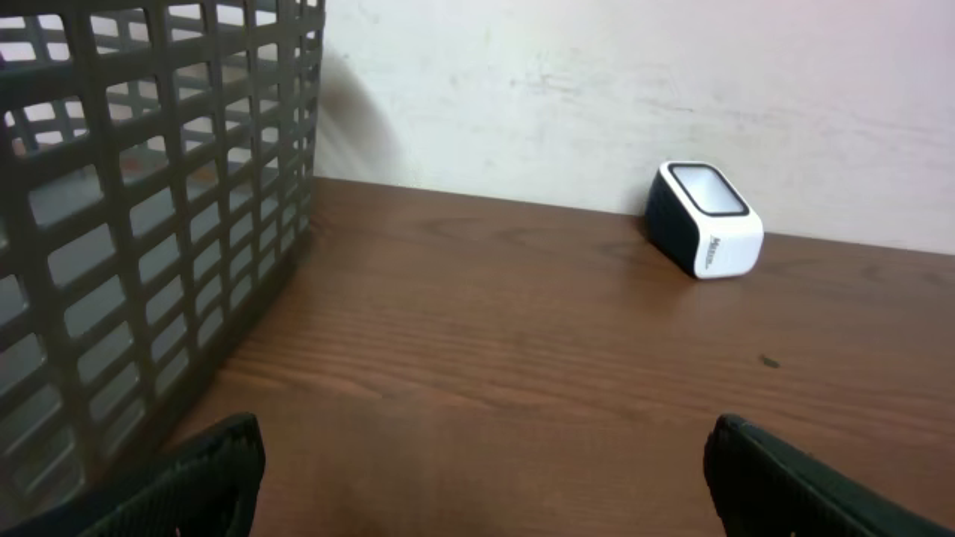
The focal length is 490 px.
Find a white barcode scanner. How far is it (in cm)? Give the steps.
Position in the image: (705, 225)
Endpoints: (655, 176), (748, 269)
Span in pixels = √((748 - 655)² + (269 - 176)²) = 132 px
Actual span ≈ 13.8 cm
Distance from the camera = focal length · actual span / span in pixels = 490 · 13.8 / 132 = 51.2 cm
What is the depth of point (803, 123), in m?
0.567
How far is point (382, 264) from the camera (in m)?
0.456
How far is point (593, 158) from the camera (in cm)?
59.5
